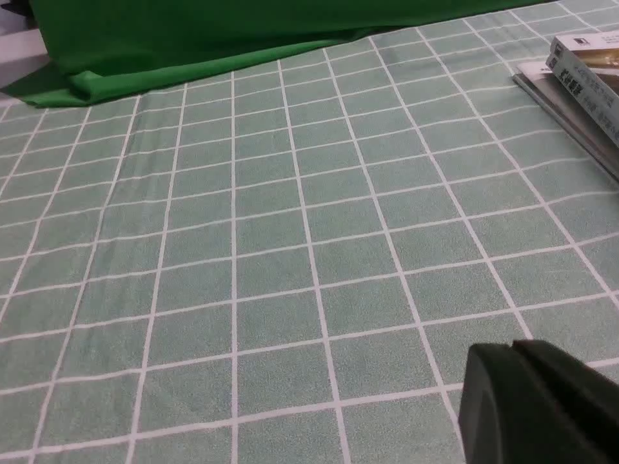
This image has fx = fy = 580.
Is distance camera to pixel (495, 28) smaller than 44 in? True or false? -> True
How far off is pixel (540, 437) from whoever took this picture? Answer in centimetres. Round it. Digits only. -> 9
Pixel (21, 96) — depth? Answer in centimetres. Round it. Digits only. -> 64
